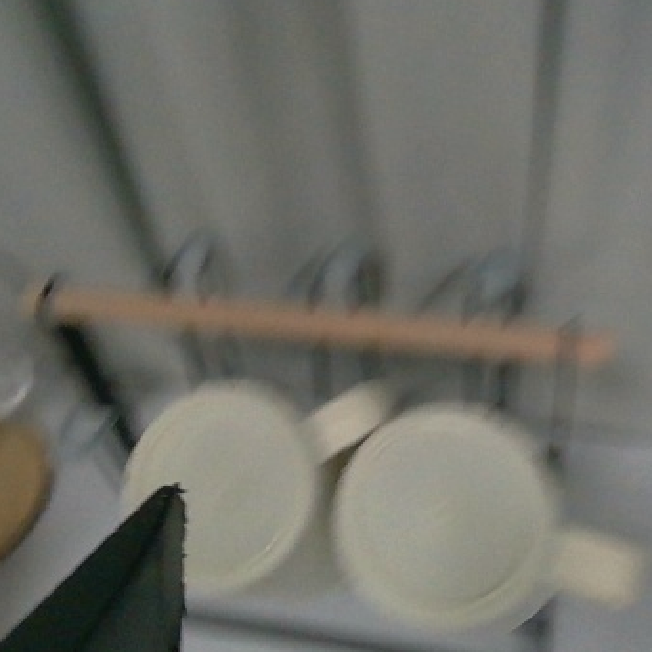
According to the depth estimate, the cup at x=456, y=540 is 9.9 inches from the camera.
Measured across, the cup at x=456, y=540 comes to 3.1 inches.
